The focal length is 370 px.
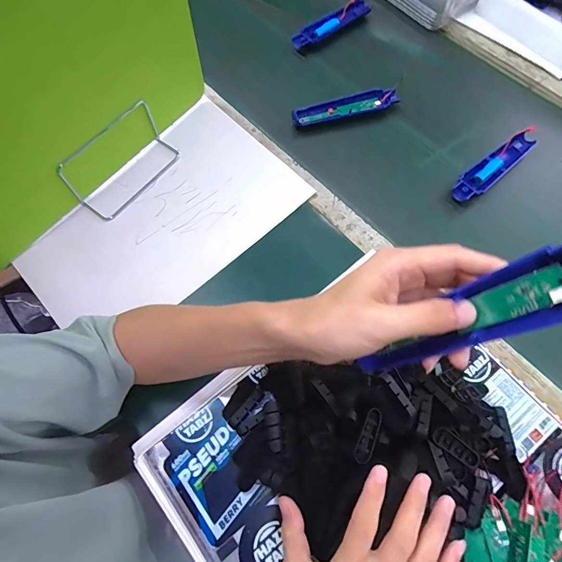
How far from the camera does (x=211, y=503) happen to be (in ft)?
1.24

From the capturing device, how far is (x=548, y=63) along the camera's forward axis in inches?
24.90

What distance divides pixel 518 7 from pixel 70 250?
840 mm

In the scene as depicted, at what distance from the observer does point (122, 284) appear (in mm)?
526

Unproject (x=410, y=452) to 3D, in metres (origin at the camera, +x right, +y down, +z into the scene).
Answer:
(0.122, 0.161, 0.352)

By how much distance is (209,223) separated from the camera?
0.52 meters

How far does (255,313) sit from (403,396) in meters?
0.17

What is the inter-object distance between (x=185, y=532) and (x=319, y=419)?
17.4cm

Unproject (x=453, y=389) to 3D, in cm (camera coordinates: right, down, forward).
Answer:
(18.7, 11.9, 40.7)

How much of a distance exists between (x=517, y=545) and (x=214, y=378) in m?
0.34

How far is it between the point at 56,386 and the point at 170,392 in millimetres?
158

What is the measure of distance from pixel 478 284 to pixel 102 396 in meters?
0.33

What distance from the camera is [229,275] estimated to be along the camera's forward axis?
1.627ft

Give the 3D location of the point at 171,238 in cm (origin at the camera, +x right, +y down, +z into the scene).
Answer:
(-15.2, -5.8, 51.5)

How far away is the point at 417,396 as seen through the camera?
377mm

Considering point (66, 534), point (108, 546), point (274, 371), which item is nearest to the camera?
point (66, 534)

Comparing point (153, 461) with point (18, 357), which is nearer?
point (18, 357)

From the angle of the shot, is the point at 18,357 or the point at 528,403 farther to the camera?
the point at 528,403

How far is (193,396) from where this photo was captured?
0.42 metres

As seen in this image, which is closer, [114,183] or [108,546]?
[108,546]

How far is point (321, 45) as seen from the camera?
675mm

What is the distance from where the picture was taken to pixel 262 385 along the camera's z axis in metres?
0.41

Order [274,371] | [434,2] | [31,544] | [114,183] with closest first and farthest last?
[31,544] → [274,371] → [114,183] → [434,2]
